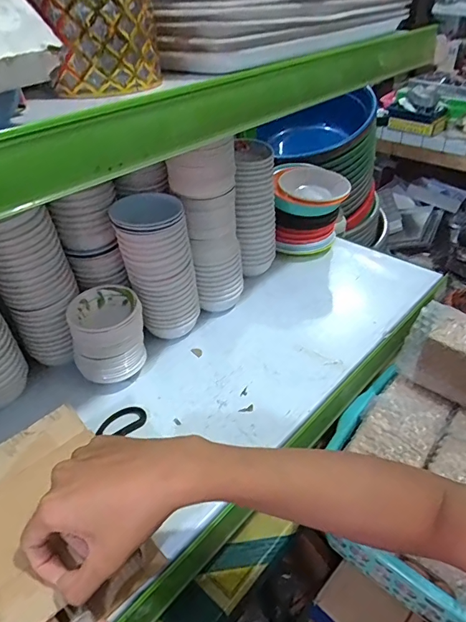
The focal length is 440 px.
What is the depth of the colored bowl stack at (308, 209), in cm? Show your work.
Opposite edges: (310, 164), (310, 255)
Real span ≈ 17.1 cm
Span in the image = 255 - 164 = 91 px
Distance from the camera = focal length · real span / span in the image = 440 · 17.1 / 91 = 82.7 cm
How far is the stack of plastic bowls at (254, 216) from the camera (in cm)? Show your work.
Opposite edges: (253, 139), (257, 276)
Real span ≈ 22.7 cm
Span in the image = √((257 - 253)² + (276 - 139)²) = 137 px
Distance from the camera = focal length · real span / span in the image = 440 · 22.7 / 137 = 72.9 cm
